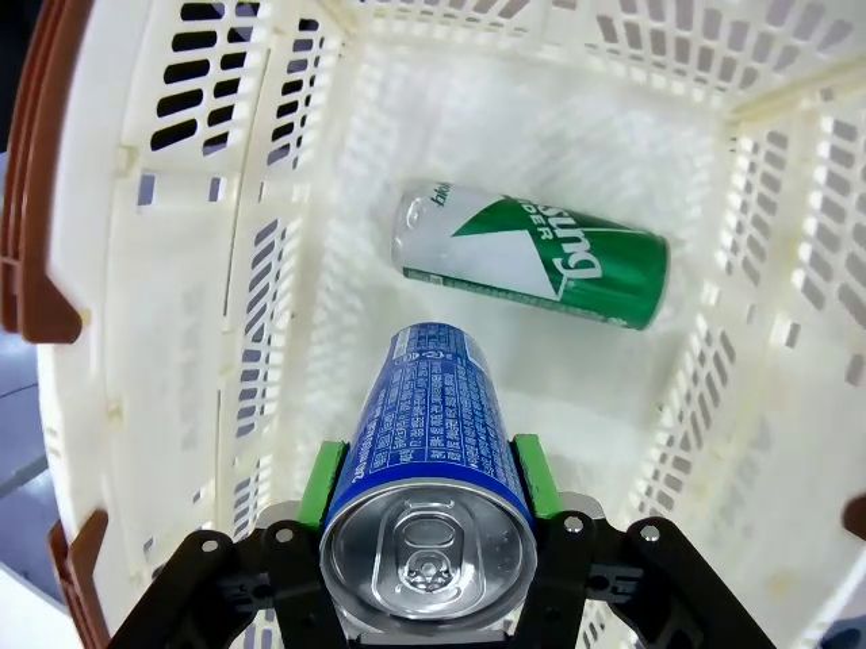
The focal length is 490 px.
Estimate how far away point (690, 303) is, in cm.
25.9
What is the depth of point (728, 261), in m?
0.23
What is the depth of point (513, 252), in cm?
22.4
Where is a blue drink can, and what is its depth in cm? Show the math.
Pixel: (433, 433)
Edges: (338, 476), (518, 476)
Span in the image = 518 - 338 = 180 px
Real span ≈ 4.4 cm
Depth = focal length × real span / span in the image = 490 × 4.4 / 180 = 12.0 cm
